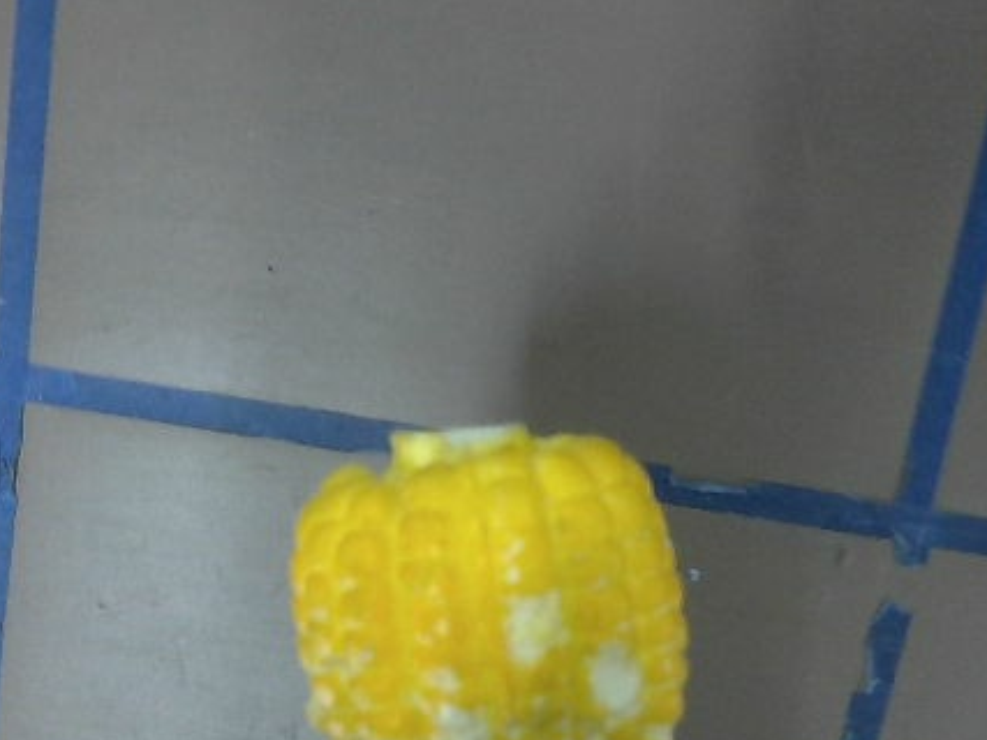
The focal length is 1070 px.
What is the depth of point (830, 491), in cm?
27.5
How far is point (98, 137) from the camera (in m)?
0.270
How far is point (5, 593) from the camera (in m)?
0.294
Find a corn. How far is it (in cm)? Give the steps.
Location: (488, 588)
Edge pixels: (314, 723), (681, 700)
Size in the image = sqrt((681 - 314)**2 + (723 - 700)**2) = 368 px
Real size ~ 4.6 cm
Depth = focal length * real size / size in the image = 1070 * 4.6 / 368 = 13.4 cm
